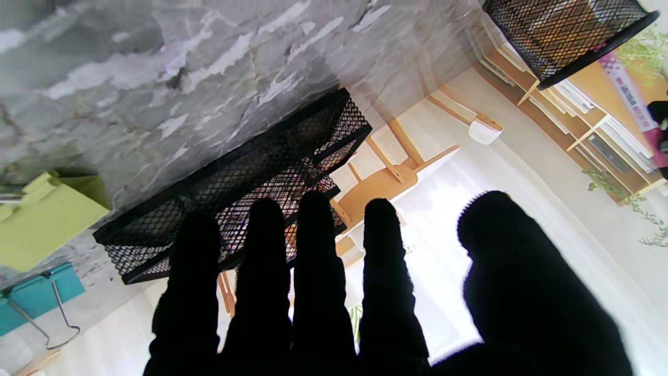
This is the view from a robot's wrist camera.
Query: please estimate depth for the spot at column 134, row 350
(A) 492 mm (B) 251 mm (C) 966 mm (D) 1894 mm
Result: (A)
Query: From this vantage point, how far off is the spot at column 430, row 318?
(A) 207 mm (B) 435 mm
Result: (B)
Query: Kindly provide the distance between the spot at column 134, row 350 and the spot at column 355, row 40.
(A) 603 mm (B) 375 mm (C) 233 mm (D) 970 mm
Result: (A)
